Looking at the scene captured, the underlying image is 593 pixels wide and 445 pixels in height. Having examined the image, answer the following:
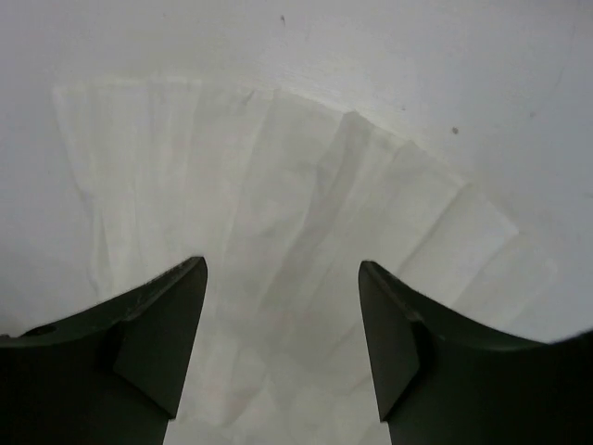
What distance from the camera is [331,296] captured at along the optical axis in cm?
38.5

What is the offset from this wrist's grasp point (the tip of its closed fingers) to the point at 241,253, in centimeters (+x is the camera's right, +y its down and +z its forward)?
(-5.3, 1.1, 24.0)

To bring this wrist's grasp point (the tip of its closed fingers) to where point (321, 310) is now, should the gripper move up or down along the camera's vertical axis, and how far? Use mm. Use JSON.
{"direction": "down", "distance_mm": 71}

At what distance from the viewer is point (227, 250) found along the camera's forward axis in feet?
1.286

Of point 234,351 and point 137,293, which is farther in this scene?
point 234,351

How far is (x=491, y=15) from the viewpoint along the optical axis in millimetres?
346

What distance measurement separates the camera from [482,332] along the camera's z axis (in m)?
0.077

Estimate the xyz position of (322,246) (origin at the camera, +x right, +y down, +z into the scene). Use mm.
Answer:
(27, 19, 383)

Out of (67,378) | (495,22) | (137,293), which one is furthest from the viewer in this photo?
(495,22)

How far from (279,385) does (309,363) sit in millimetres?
42

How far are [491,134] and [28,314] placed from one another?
560 millimetres

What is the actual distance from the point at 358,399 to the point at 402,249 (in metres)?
0.171

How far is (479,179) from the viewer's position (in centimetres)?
36.2

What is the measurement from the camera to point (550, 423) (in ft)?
0.145

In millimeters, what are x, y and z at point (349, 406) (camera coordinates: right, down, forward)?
(58, 197, 398)

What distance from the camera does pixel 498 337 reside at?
73mm

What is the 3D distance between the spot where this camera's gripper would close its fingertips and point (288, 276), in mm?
240

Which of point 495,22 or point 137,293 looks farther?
point 495,22

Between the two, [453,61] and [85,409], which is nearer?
[85,409]

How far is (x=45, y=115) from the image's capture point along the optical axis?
407mm

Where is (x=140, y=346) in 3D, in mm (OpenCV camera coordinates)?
(-39, 29, 89)

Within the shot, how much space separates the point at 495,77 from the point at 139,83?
367 millimetres

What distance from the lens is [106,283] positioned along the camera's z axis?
0.416 meters

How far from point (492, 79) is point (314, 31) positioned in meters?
0.182

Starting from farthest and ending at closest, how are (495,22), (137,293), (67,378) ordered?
(495,22), (137,293), (67,378)

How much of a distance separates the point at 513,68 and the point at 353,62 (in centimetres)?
15.5

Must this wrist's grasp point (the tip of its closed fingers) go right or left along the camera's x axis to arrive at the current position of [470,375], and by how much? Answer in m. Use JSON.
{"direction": "right", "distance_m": 0.033}
